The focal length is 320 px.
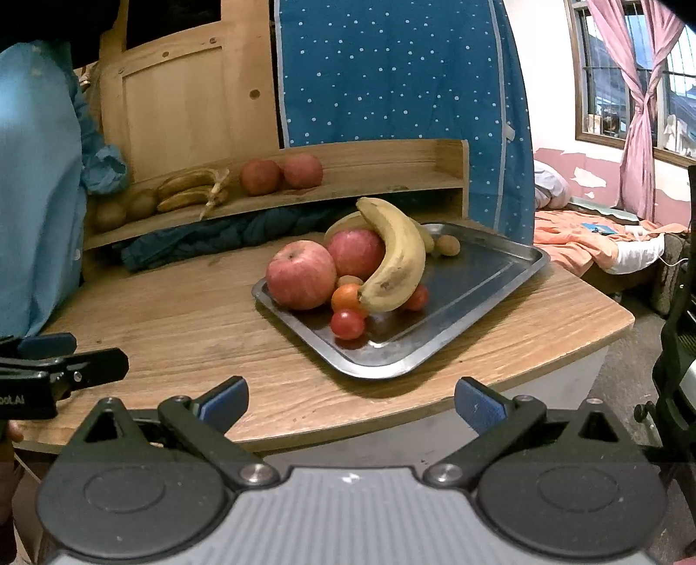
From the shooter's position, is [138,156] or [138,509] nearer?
[138,509]

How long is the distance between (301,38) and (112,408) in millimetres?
608

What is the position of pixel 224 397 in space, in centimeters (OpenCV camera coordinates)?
(-4.3, 3.3, 10.2)

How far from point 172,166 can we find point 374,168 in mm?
379

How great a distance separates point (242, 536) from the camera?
0.03m

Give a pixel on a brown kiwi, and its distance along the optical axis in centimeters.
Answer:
[448, 244], 36.7 centimeters

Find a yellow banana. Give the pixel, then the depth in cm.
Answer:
(398,256), 25.5 cm

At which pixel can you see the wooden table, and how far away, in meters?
[182, 317], 0.299 meters

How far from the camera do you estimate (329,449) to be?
0.18 meters

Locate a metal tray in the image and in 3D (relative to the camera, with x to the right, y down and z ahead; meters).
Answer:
(478,278), at (0.136, -0.024, 0.321)

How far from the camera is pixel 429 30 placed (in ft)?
1.40

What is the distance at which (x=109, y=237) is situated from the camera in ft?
1.36

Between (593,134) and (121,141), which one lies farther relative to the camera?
(593,134)

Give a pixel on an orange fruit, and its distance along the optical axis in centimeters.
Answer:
[346,297], 25.5 centimeters

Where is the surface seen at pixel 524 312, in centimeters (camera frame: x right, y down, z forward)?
(15.5, 1.0, 25.8)

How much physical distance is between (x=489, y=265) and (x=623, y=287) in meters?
1.63

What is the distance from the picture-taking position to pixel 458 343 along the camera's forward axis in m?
0.23

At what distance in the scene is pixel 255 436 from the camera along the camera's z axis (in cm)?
17.1

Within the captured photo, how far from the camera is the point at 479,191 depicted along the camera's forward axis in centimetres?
59.6

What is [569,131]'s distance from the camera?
2032mm

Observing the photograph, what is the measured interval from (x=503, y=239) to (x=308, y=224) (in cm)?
29.1

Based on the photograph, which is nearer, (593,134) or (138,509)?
(138,509)
